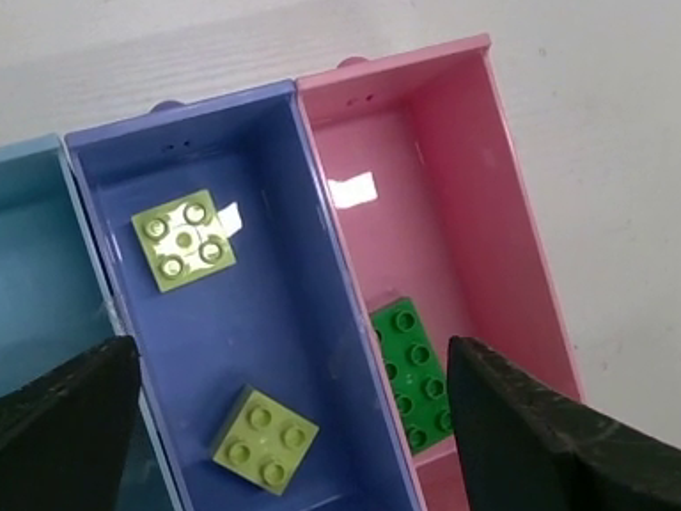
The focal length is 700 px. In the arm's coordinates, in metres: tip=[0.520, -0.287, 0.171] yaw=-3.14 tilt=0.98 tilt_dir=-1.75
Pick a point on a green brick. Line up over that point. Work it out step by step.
Green brick: at (187, 243)
Spot straight below the gripper: (209, 337)
Error right in the picture ~ -0.012 m
Error up in the picture ~ 0.036 m
Picture right, in the arm's axes = (cos(yaw), sin(yaw)) = (cos(-3.14), sin(-3.14)) = (-1.000, -0.002)
Picture up, in the arm's axes = (-sin(yaw), cos(yaw)) = (0.002, -1.000)
Move = error right * picture right + error up * picture up = -0.012 * (-1.000, -0.002) + 0.036 * (0.002, -1.000) = (0.012, -0.036) m
New position = tip + move = (0.520, -0.287) + (0.012, -0.036) = (0.532, -0.323) m
Distance to move = sqrt(0.012**2 + (-0.036)**2) = 0.038 m
Lined up already (within 0.02 m)? 0.038 >= 0.02, so no
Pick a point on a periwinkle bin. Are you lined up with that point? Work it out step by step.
Periwinkle bin: at (272, 323)
Spot straight below the gripper: (209, 337)
Error right in the picture ~ 0.026 m
Error up in the picture ~ 0.005 m
Picture right, in the arm's axes = (cos(yaw), sin(yaw)) = (cos(-3.14), sin(-3.14)) = (-1.000, -0.002)
Picture up, in the arm's axes = (-sin(yaw), cos(yaw)) = (0.002, -1.000)
Move = error right * picture right + error up * picture up = 0.026 * (-1.000, -0.002) + 0.005 * (0.002, -1.000) = (-0.026, -0.005) m
New position = tip + move = (0.520, -0.287) + (-0.026, -0.005) = (0.494, -0.292) m
Distance to move = sqrt((-0.026)**2 + (-0.005)**2) = 0.026 m
Lined up (within 0.02 m)? 0.026 >= 0.02, so no
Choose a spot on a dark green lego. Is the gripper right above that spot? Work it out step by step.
Dark green lego: at (414, 373)
Spot straight below the gripper: (209, 337)
Error right in the picture ~ 0.086 m
Error up in the picture ~ -0.016 m
Picture right, in the arm's axes = (cos(yaw), sin(yaw)) = (cos(-3.14), sin(-3.14)) = (-1.000, -0.002)
Picture up, in the arm's axes = (-sin(yaw), cos(yaw)) = (0.002, -1.000)
Move = error right * picture right + error up * picture up = 0.086 * (-1.000, -0.002) + (-0.016) * (0.002, -1.000) = (-0.086, 0.016) m
New position = tip + move = (0.520, -0.287) + (-0.086, 0.016) = (0.434, -0.271) m
Distance to move = sqrt((-0.086)**2 + 0.016**2) = 0.087 m
Lined up (within 0.02 m)? 0.087 >= 0.02, so no
